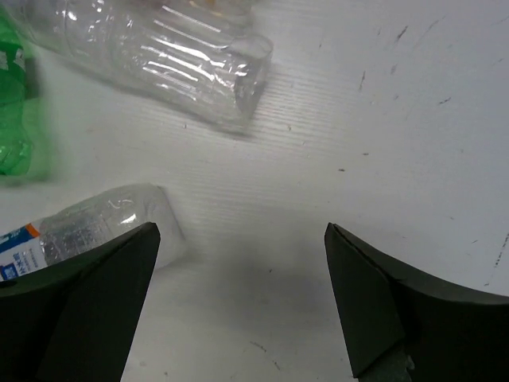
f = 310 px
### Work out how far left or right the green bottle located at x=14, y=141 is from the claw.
16.0cm left

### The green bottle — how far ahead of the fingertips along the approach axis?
8.1cm

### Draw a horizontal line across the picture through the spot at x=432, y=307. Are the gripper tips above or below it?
above

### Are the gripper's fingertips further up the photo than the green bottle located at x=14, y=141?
no

